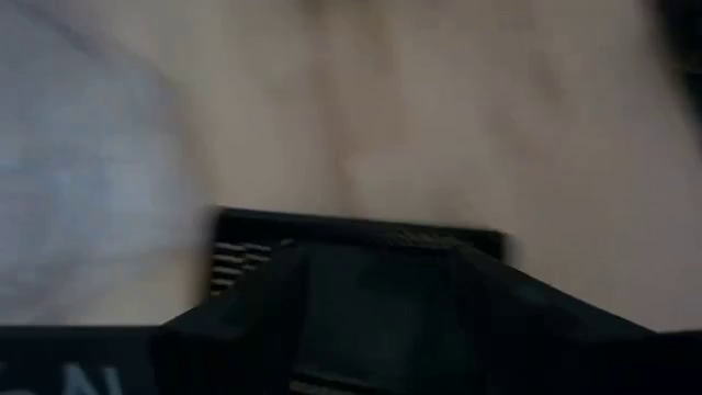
fingers to the black perforated basket at (351,233) forward along the approach axis: 0.110 m
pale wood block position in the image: not visible
